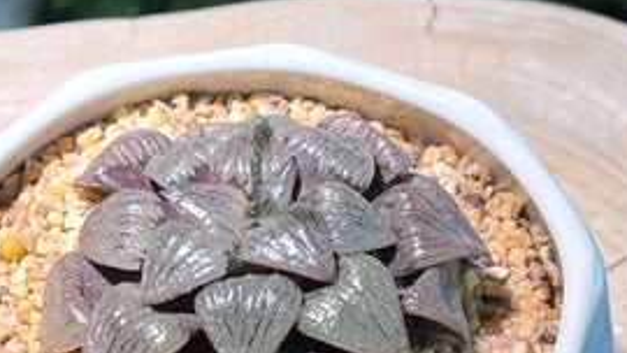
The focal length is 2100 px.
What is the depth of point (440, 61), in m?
0.417
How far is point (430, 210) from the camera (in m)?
0.313
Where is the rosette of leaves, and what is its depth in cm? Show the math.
Position in the image: (261, 286)
Endpoints: (42, 310), (484, 258)
Apparent size = sqrt((484 - 42)^2 + (310 - 258)^2) = 445 px
Real size: about 6.4 cm
Depth = focal length * real size / apparent size = 2100 * 6.4 / 445 = 30.2 cm
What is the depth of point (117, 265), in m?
0.307
